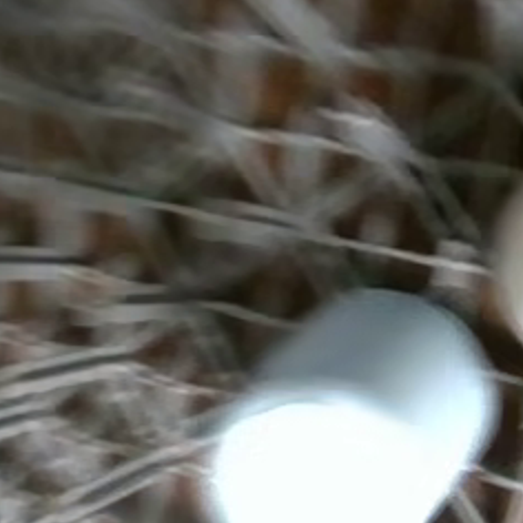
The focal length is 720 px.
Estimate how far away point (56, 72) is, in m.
0.348
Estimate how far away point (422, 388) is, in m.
0.203
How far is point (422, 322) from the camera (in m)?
0.248
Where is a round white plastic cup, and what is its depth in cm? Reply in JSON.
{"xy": [360, 426], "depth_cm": 17.9}
